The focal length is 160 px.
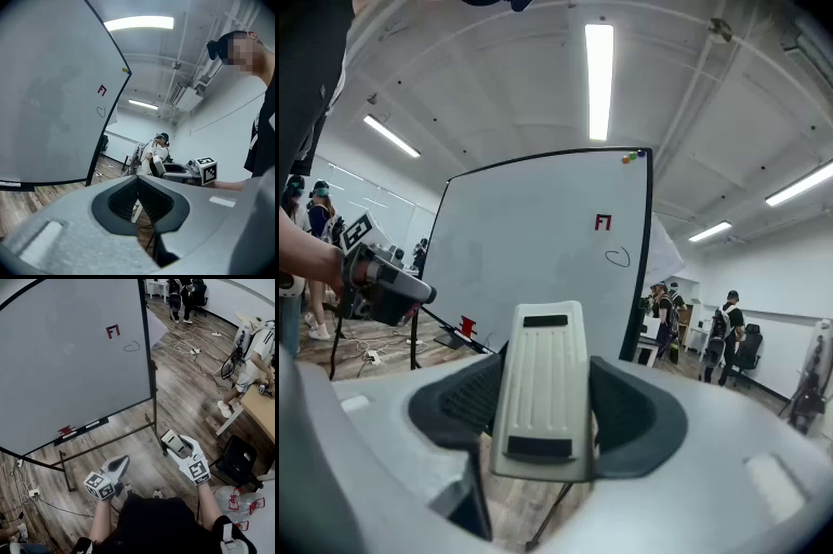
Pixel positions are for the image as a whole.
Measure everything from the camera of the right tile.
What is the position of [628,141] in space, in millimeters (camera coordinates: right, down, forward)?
(1160, -2120, 2027)

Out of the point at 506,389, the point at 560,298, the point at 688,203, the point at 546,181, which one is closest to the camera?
the point at 506,389

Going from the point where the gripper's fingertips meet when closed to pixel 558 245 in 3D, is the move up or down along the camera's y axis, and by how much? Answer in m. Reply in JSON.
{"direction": "up", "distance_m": 0.167}

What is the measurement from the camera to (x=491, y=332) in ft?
2.126

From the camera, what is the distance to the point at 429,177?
11.365 ft

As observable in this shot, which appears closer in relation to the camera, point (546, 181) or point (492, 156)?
point (546, 181)

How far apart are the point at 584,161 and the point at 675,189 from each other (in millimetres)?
3353

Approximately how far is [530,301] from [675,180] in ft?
11.628

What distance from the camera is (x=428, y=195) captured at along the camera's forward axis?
3.734m

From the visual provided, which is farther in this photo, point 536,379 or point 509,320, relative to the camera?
point 509,320

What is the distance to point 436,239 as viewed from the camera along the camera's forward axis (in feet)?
2.894

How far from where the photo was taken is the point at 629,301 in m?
0.481

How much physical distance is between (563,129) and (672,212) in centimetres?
307.6

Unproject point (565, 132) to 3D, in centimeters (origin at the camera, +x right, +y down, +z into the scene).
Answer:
(18.7, -240.4, 219.7)

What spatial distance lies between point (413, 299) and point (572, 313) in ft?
0.690

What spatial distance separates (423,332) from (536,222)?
9.911ft

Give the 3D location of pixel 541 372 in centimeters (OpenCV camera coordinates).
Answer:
(-0.8, 5.5, 8.5)

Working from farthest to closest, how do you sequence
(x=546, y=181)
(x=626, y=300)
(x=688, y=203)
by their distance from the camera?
(x=688, y=203)
(x=546, y=181)
(x=626, y=300)

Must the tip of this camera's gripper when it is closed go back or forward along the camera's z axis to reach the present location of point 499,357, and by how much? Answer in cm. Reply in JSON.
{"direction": "back", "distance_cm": 2.2}

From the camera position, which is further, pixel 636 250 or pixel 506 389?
pixel 636 250

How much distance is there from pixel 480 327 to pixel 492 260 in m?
0.307

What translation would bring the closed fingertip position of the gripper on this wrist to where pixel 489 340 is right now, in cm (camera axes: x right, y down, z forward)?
(-27.2, 22.4, 54.3)

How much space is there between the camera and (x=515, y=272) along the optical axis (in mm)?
635

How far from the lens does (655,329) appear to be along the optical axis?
2184 millimetres

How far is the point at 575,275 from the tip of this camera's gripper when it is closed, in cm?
45.2

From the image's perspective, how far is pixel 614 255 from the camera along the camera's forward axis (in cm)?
51.2

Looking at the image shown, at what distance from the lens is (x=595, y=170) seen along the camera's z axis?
567 millimetres
